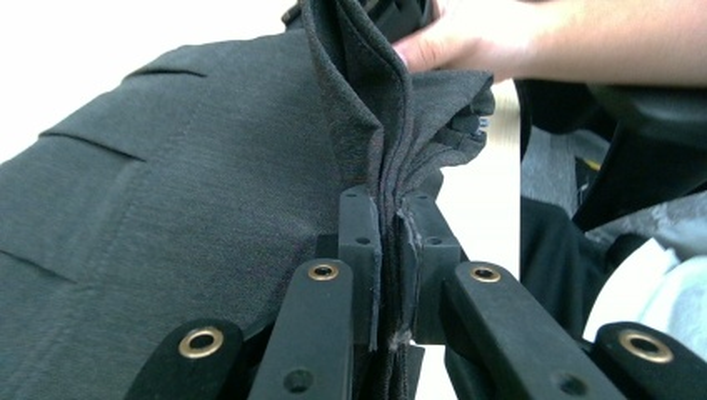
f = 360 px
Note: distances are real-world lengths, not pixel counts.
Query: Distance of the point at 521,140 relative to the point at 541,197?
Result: 102.8 centimetres
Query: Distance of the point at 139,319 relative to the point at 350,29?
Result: 11.3 centimetres
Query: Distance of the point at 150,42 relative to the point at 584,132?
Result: 163.0 centimetres
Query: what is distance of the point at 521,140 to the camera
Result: 32.8 centimetres
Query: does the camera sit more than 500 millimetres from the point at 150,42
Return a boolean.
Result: false
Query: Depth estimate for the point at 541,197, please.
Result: 123.1 centimetres
